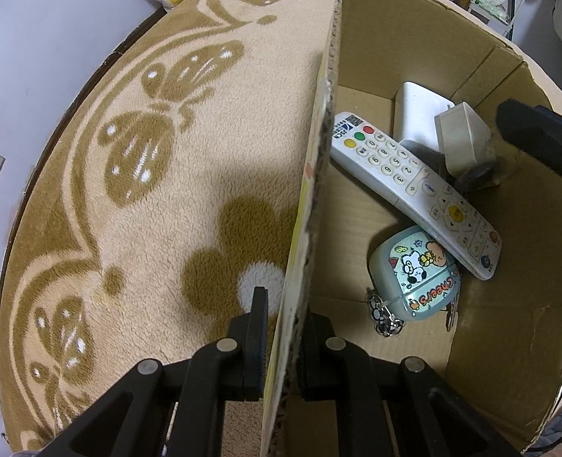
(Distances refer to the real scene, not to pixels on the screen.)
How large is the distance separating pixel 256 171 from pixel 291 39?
5.99 inches

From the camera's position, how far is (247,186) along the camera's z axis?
6.89 inches

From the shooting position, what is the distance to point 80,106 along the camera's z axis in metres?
0.22

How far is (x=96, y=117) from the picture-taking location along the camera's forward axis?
20.7cm

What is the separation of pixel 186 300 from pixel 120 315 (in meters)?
0.06

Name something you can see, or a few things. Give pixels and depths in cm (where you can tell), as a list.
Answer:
- open cardboard box [530, 274]
- flat white box [414, 111]: 15.0 cm
- white remote [414, 189]: 13.4 cm
- teal cartoon case [414, 274]: 13.2 cm
- white adapter [462, 140]: 12.3 cm

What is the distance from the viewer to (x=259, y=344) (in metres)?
0.08

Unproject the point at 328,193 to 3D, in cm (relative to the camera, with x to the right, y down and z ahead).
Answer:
(3.1, -2.3, 16.6)

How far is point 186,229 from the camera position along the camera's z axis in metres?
0.17

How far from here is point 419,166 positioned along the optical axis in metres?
0.14

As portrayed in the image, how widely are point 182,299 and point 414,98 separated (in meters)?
0.22

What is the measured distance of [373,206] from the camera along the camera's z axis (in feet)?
0.54

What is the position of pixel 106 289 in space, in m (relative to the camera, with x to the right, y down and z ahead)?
(-0.139, 0.048, 0.165)

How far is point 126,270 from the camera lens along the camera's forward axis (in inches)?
6.62

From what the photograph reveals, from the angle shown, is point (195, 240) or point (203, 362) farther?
point (195, 240)

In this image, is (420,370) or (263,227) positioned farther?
(263,227)

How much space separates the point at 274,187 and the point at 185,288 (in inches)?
3.61

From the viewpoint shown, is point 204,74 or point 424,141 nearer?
point 424,141
